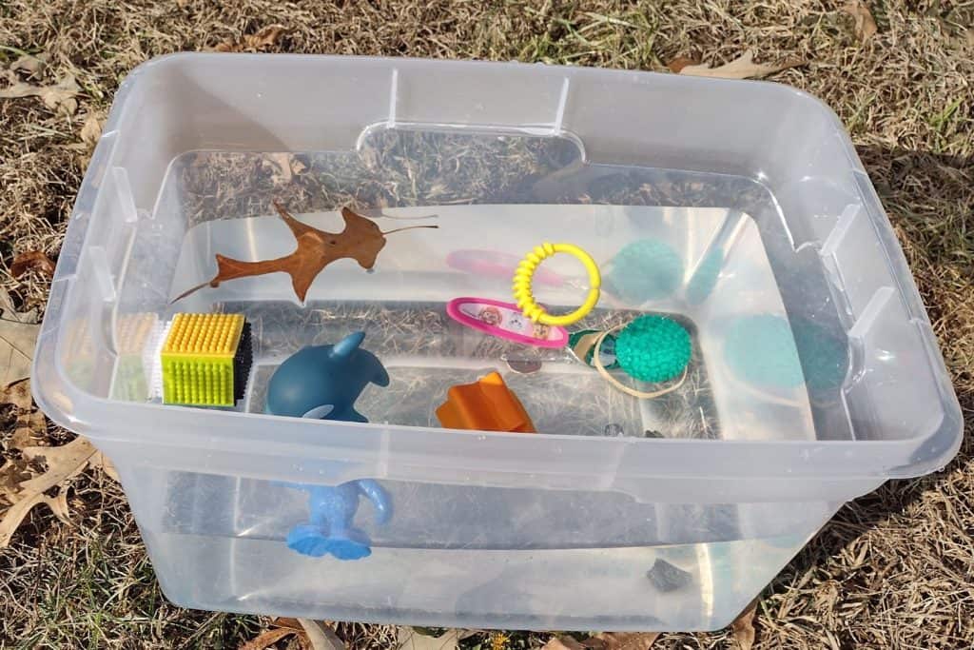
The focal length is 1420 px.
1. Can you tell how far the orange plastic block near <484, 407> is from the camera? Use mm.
857 mm.
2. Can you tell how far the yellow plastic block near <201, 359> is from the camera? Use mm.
814 mm.
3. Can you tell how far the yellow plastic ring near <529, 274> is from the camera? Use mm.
922 mm.
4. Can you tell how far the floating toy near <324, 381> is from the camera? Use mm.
816 mm.
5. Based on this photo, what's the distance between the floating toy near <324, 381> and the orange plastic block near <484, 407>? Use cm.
10.2 cm.
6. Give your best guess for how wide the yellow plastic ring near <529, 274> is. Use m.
0.054 m.
